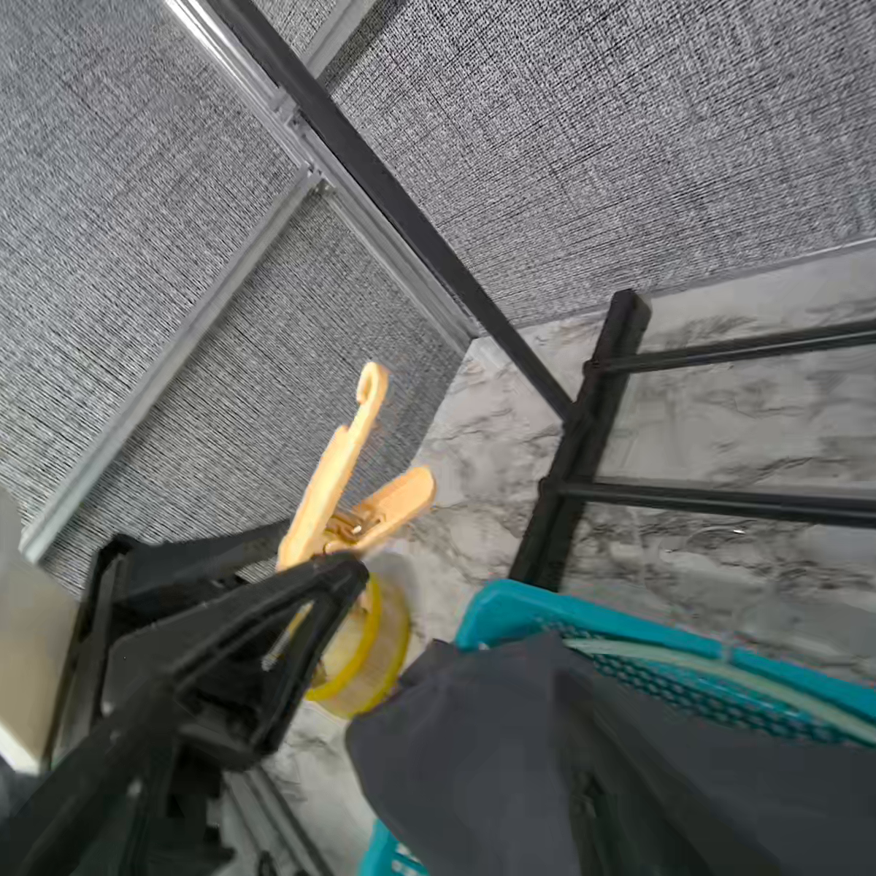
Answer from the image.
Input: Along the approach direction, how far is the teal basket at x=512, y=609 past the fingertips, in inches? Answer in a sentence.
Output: The teal basket at x=512, y=609 lies ahead of the gripper tips, along the gripper axis, by 9.1 in.
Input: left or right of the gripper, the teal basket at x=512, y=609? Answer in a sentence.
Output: Measured against the claw, the teal basket at x=512, y=609 lies right.
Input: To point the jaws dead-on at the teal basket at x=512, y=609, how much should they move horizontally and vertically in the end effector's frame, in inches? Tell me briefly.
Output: It's 4.6 in to the right and 8.4 in down.
